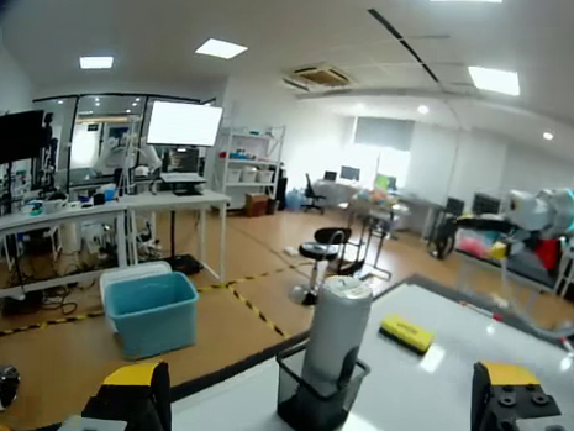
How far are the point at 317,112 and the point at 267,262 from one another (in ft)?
13.472

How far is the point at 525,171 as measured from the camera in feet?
9.883

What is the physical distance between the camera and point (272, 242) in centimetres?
340.9

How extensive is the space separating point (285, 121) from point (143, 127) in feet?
10.032

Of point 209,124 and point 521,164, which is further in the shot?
point 521,164

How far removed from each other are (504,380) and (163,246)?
3347mm

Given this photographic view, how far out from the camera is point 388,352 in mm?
394

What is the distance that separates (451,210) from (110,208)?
4741 mm

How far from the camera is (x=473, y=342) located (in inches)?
16.24

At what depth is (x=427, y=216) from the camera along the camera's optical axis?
4508mm

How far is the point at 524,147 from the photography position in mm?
2990

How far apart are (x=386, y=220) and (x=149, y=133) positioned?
209.5 cm

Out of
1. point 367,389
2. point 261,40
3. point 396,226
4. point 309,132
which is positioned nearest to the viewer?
point 367,389

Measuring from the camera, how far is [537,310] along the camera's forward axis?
180.4 cm

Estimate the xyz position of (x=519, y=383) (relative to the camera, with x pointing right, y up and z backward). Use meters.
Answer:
(0.072, -0.050, -0.044)

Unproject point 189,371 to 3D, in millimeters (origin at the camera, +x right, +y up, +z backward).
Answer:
(-561, -805, -1163)

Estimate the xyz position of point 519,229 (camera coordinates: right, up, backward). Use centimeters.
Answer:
(44.1, -0.7, -35.7)

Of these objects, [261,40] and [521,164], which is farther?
[521,164]

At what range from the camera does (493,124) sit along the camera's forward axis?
10.800 feet

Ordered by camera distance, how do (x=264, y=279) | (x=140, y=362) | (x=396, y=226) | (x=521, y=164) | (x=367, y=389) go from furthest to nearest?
1. (x=396, y=226)
2. (x=521, y=164)
3. (x=264, y=279)
4. (x=140, y=362)
5. (x=367, y=389)

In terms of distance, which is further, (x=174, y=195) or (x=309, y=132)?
(x=309, y=132)

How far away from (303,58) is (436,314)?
377.1 centimetres

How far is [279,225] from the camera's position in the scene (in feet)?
13.967
